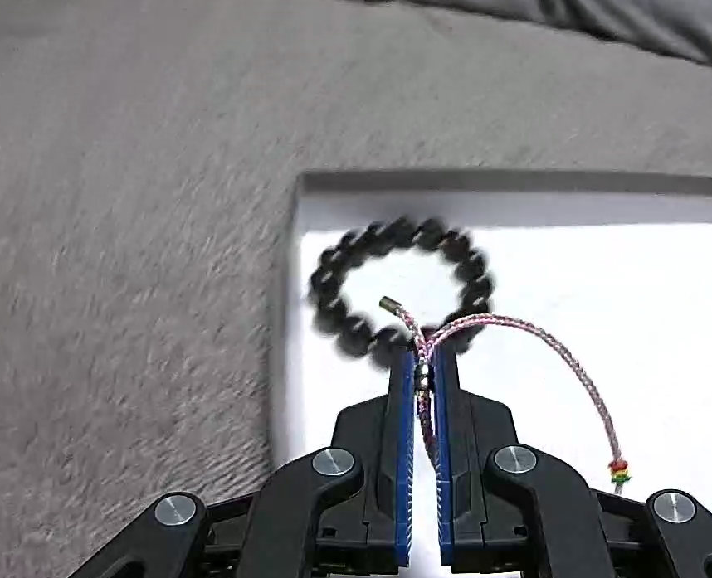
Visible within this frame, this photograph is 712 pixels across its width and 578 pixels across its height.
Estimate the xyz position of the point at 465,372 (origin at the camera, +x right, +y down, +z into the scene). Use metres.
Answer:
(0.043, 0.034, 0.200)

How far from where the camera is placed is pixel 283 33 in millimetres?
465

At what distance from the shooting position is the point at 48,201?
254 millimetres

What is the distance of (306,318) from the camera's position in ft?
0.70

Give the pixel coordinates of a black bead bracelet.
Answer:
(397, 282)

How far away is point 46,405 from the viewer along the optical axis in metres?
0.17

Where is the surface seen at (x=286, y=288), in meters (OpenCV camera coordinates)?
(-0.026, 0.000, 0.190)

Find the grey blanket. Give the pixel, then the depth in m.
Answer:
(53, 228), 0.240 m

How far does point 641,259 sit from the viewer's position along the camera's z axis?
0.828 feet

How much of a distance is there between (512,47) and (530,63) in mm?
43

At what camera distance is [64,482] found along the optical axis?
0.15 metres

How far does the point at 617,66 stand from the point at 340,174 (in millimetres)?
455

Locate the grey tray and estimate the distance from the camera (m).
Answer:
(509, 185), 0.253 m

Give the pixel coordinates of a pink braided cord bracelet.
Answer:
(581, 372)

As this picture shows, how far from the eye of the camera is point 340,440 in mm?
92

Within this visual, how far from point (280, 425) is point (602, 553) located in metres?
0.11

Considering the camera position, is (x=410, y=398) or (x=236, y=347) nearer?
(x=410, y=398)

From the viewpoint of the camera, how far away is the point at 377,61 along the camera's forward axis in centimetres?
42.9

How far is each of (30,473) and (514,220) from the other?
0.26 m

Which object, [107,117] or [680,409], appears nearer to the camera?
[680,409]

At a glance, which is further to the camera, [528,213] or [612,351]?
[528,213]
